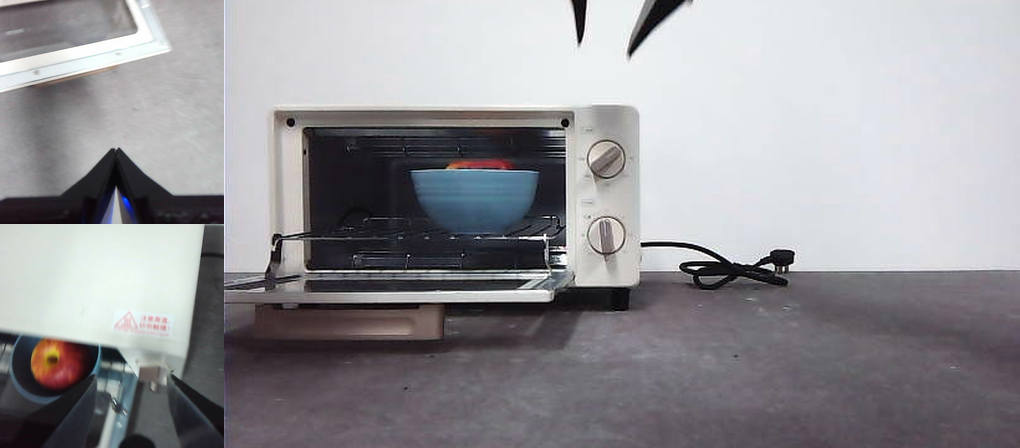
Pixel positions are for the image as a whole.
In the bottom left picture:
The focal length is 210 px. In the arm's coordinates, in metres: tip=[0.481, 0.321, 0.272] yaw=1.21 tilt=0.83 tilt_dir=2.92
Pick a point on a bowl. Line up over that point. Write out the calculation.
Bowl: pixel (25, 386)
Going straight down, the gripper lands at: (153, 419)
Error right in the picture ≈ -0.147 m
Error up in the picture ≈ 0.024 m
Picture right, in the arm's axes = (cos(yaw), sin(yaw)) = (cos(1.21), sin(1.21)) = (0.353, 0.936)
Picture up, in the arm's axes = (-sin(yaw), cos(yaw)) = (-0.936, 0.353)
Move = error right × picture right + error up × picture up = -0.147 × (0.353, 0.936) + 0.024 × (-0.936, 0.353) = (-0.074, -0.129) m
Goal = tip + move = (0.481, 0.321) + (-0.074, -0.129) = (0.407, 0.192) m
Length of the move = √((-0.074)² + (-0.129)²) = 0.149 m
Lined up to begin with (within 0.02 m)? 0.149 ≥ 0.02, so no
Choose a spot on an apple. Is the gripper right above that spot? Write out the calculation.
Apple: pixel (59, 362)
Going straight down, the gripper lands at: (153, 419)
Error right in the picture ≈ -0.103 m
Error up in the picture ≈ 0.050 m
Picture right, in the arm's axes = (cos(yaw), sin(yaw)) = (cos(1.21), sin(1.21)) = (0.353, 0.936)
Picture up, in the arm's axes = (-sin(yaw), cos(yaw)) = (-0.936, 0.353)
Move = error right × picture right + error up × picture up = -0.103 × (0.353, 0.936) + 0.050 × (-0.936, 0.353) = (-0.083, -0.079) m
Goal = tip + move = (0.481, 0.321) + (-0.083, -0.079) = (0.398, 0.242) m
Length of the move = √((-0.083)² + (-0.079)²) = 0.115 m
Lined up (within 0.02 m)? 0.115 ≥ 0.02, so no
